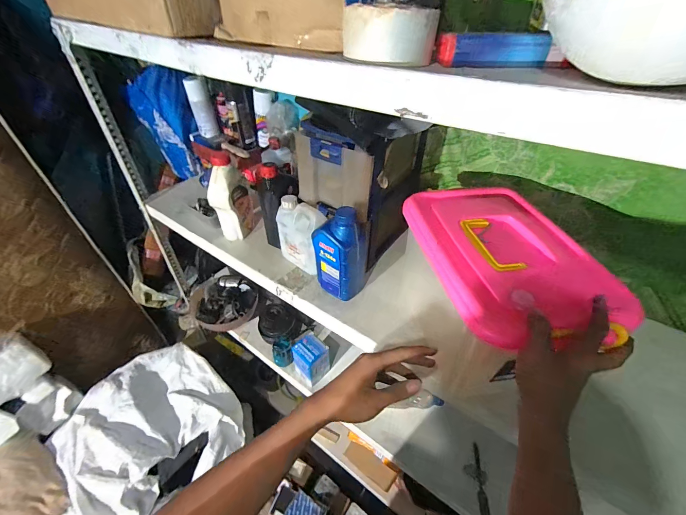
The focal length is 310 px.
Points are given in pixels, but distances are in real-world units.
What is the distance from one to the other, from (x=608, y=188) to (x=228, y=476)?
0.779 metres

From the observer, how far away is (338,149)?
555mm

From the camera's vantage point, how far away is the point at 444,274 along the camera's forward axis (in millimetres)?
430

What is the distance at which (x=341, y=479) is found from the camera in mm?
1226

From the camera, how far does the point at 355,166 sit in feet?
1.858

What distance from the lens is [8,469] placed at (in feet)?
2.931

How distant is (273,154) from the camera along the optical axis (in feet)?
2.752

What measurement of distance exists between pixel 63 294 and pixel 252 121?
918mm

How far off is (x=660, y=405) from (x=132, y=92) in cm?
174.8

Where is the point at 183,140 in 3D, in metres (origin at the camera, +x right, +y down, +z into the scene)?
(-0.568, -0.417, 1.094)

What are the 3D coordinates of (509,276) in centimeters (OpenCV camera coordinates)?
(23.0, 2.7, 42.3)

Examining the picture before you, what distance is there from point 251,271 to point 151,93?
2.385 ft

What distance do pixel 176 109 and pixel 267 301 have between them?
0.735 meters

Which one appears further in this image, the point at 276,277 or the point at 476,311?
the point at 276,277

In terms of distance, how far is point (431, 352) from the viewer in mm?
417

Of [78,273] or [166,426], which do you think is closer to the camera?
[166,426]

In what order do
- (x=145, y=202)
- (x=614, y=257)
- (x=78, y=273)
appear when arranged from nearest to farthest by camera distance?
(x=614, y=257) → (x=145, y=202) → (x=78, y=273)

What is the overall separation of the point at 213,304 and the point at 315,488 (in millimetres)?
818

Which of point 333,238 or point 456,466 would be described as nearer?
point 333,238

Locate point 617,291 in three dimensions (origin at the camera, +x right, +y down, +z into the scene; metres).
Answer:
(0.361, 0.045, 0.402)

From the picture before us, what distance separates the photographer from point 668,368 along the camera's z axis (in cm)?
63.8

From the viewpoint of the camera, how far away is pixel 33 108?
95.5 cm

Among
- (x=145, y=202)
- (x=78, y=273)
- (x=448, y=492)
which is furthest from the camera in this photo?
(x=78, y=273)
